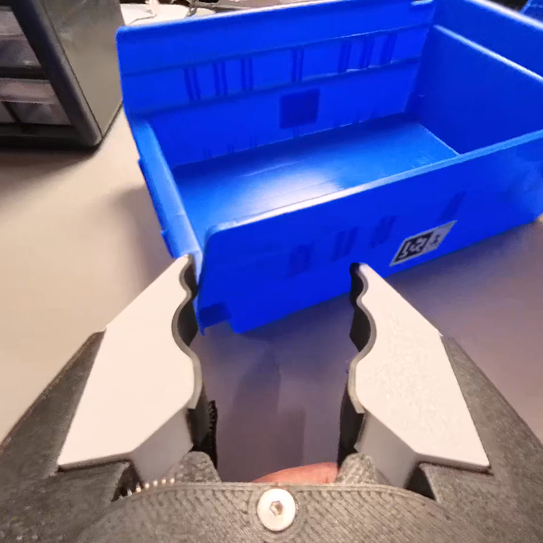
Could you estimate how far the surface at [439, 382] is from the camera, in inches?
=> Roughly 3.0 in.
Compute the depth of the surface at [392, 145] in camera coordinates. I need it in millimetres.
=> Roughly 311 mm.
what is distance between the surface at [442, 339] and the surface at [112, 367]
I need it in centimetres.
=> Around 8.9 cm.
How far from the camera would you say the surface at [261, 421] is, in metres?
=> It's roughly 0.167 m from the lens.
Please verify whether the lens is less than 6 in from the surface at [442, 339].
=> yes
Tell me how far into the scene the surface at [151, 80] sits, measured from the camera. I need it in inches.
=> Roughly 9.8 in.
